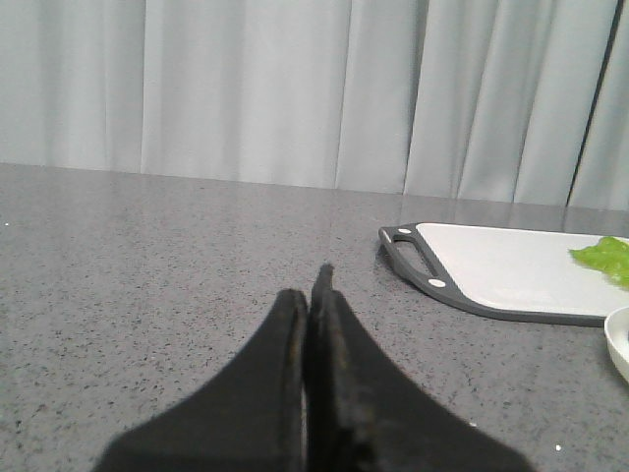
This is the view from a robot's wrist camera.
Query: Depth reading at the cutting board at 510,271? Answer in a sentence.
Result: From the lens, the cutting board at 510,271 is about 482 mm away.
Query: Depth reading at point 258,345? Answer in a sentence.
Result: From the lens, point 258,345 is about 91 mm away.
Query: Depth reading at point 447,444? Answer in a sentence.
Result: From the lens, point 447,444 is about 60 mm away.
